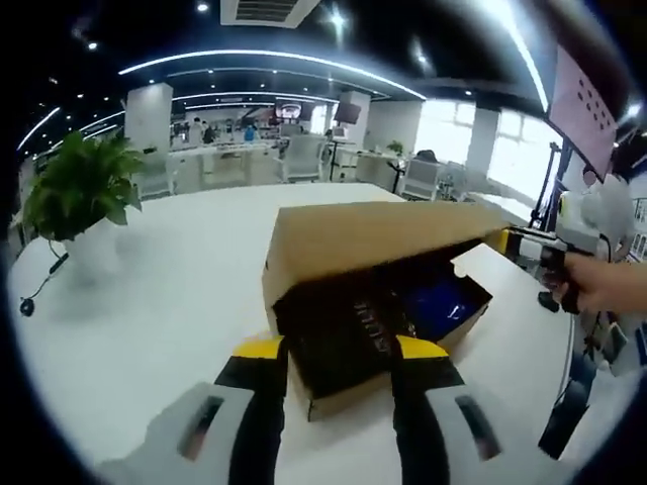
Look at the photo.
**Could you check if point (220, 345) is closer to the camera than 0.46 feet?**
no

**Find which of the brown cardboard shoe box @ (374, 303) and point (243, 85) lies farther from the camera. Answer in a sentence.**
That's point (243, 85).

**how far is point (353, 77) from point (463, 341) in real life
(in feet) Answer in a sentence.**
I'd say 19.1 feet.

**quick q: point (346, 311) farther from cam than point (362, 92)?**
no

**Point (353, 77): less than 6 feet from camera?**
no

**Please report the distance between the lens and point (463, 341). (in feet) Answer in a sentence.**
Point (463, 341) sits about 0.9 feet away.

